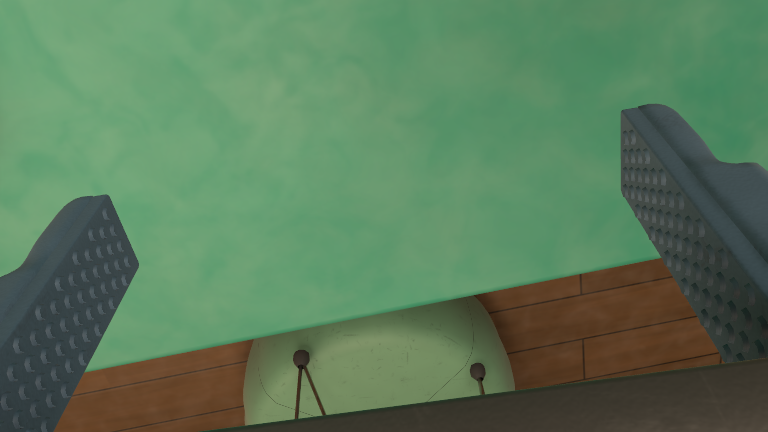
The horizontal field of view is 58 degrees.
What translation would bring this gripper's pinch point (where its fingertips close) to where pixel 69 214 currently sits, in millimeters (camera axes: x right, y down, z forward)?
(-62, 5, -8)

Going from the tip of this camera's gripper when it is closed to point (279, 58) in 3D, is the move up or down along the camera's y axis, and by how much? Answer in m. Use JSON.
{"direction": "up", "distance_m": 0.082}

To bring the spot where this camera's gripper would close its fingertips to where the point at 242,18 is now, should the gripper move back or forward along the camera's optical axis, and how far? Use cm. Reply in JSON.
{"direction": "forward", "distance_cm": 21.8}

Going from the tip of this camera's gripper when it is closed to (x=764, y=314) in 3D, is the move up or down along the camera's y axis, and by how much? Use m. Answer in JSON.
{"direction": "down", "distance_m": 0.018}

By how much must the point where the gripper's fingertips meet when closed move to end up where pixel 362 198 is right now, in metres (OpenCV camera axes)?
(-0.009, -0.006, 0.278)

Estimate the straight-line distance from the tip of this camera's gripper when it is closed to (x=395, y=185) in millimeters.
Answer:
276

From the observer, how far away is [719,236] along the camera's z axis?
3.97 inches

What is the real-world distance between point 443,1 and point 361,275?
18.3 cm

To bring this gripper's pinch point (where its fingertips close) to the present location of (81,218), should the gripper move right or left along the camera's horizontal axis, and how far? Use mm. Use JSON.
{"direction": "left", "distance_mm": 59}

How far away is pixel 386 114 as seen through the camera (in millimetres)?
405

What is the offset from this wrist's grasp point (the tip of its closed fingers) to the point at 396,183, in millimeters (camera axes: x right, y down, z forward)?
(12, -15, 275)

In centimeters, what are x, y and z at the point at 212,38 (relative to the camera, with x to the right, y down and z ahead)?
(-9.3, -9.6, 37.4)

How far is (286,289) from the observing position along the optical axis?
1.504 ft

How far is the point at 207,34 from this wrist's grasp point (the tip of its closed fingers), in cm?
25.5

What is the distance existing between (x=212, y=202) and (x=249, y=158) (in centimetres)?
3.8

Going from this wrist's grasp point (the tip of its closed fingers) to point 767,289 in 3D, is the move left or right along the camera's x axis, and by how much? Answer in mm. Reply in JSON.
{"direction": "right", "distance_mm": 54}

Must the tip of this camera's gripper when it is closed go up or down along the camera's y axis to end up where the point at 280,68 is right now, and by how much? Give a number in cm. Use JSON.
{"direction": "up", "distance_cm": 7.7}

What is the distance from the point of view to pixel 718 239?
10.1cm

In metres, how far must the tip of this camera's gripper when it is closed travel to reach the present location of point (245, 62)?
0.253

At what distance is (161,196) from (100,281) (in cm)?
28.5
